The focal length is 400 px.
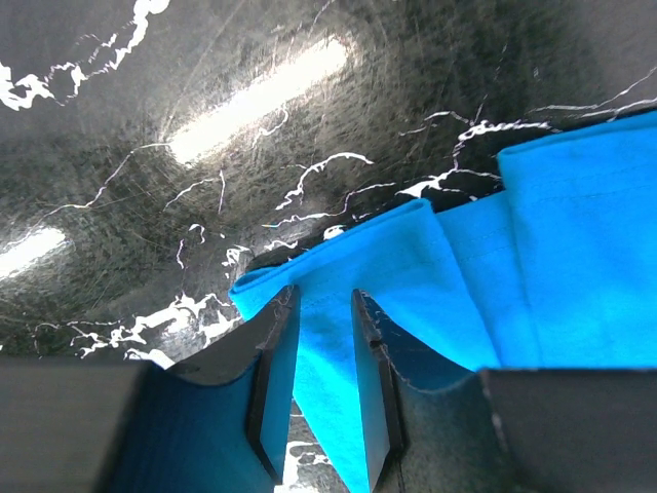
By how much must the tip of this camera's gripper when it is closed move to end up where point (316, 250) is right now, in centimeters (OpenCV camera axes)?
(-0.3, -1.9, 0.1)

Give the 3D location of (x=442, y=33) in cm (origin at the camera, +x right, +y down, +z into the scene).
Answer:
(3.5, -6.7, 12.3)

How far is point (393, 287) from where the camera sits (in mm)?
150

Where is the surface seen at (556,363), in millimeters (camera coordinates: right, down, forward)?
(87, 43, 152)

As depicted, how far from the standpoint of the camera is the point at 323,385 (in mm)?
170

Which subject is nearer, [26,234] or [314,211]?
[314,211]

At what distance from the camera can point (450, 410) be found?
0.042 metres

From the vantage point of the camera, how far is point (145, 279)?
17.7cm

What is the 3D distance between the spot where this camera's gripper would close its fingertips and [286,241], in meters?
0.029

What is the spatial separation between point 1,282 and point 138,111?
120 millimetres

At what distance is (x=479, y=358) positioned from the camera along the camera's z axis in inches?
6.01

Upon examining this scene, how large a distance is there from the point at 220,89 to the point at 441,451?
135 millimetres

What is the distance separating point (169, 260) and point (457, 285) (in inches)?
4.65

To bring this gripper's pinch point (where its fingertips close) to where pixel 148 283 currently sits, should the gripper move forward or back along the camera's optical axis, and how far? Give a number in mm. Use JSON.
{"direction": "forward", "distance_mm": 29}

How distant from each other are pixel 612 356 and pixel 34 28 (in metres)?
0.245

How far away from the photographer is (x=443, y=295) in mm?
147

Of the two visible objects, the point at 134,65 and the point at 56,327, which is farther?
the point at 56,327

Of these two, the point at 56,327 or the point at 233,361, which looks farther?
the point at 56,327

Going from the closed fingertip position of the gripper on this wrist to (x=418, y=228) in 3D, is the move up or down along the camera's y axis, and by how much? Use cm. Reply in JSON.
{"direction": "up", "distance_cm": 2.7}

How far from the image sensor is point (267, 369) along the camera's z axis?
0.268 feet

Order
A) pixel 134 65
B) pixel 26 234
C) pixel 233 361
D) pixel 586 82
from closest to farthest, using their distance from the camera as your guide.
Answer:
pixel 233 361 < pixel 586 82 < pixel 134 65 < pixel 26 234

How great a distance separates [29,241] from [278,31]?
147 mm

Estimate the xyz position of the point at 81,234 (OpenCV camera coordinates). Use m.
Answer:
(-0.109, -0.007, 0.175)

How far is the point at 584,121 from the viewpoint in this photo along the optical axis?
125mm

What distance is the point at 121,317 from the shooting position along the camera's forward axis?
18.8 cm

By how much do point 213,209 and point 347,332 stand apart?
7.3cm

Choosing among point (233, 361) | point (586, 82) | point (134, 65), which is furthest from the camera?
point (134, 65)
